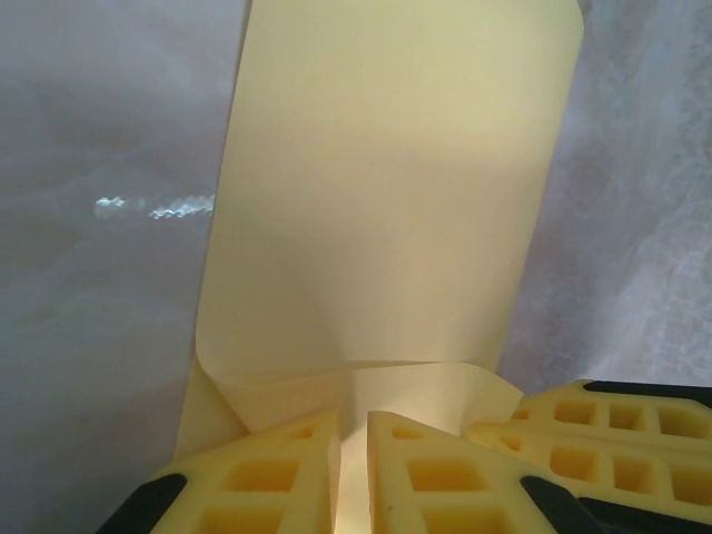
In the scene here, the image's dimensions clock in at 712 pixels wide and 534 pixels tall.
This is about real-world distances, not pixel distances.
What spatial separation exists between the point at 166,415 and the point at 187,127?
0.046 m

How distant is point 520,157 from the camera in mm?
123

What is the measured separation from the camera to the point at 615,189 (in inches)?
6.67

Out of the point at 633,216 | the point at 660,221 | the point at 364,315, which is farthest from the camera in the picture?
the point at 660,221

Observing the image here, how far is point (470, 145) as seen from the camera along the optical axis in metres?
0.107

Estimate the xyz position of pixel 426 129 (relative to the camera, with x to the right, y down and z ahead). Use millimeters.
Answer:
(17, -31, 97)

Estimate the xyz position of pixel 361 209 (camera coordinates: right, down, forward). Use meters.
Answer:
(0.002, -0.012, 0.089)

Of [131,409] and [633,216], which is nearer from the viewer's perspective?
[131,409]

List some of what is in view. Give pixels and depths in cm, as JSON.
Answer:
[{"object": "sheet", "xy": [389, 188], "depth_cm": 9.3}]

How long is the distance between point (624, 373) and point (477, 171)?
0.548 ft

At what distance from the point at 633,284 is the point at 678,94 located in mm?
87

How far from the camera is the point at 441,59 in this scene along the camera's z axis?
9.6cm

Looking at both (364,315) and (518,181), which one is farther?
(518,181)

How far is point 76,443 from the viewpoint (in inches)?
2.49

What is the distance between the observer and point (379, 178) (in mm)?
90

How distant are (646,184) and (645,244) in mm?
30

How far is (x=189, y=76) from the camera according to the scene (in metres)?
0.064

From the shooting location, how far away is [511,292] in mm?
132
